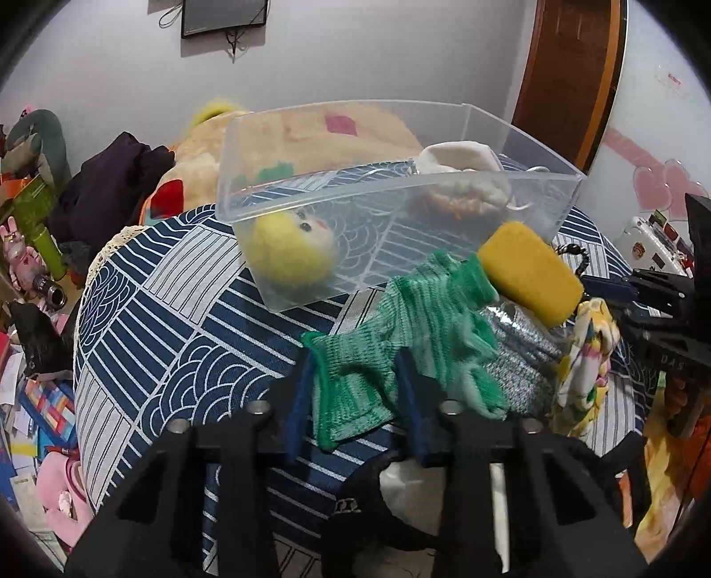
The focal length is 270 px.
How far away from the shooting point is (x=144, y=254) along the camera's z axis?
0.181 metres

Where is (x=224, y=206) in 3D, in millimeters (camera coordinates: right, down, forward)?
(-51, -32, 95)

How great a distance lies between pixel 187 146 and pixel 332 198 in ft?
2.128

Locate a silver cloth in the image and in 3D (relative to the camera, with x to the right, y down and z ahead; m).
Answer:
(520, 356), at (0.080, 0.034, 0.113)

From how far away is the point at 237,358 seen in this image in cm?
13.3

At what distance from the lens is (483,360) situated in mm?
109

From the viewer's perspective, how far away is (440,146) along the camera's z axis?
0.607 ft

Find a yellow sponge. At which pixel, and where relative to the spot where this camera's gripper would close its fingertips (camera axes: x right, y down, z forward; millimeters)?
(531, 274), offset (98, -42, -1)

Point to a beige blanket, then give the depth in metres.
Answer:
(311,129), 0.215 metres

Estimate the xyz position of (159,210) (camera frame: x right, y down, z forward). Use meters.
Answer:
(-0.378, -0.148, 0.411)

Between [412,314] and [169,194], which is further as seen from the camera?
[169,194]

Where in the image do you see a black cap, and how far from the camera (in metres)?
(400,494), 0.080 metres

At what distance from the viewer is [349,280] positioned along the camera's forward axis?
150 mm

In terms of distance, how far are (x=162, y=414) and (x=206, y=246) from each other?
126 millimetres

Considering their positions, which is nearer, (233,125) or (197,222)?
(233,125)

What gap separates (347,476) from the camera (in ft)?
0.330

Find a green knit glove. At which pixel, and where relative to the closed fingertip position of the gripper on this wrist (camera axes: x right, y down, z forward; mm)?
(400, 338), offset (20, -12, -12)

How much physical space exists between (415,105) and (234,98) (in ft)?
4.205

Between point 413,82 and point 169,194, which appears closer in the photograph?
point 169,194

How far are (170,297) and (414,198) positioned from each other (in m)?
0.164

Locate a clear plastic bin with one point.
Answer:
[485, 209]

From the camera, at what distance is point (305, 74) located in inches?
42.29

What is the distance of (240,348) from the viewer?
13.6 cm
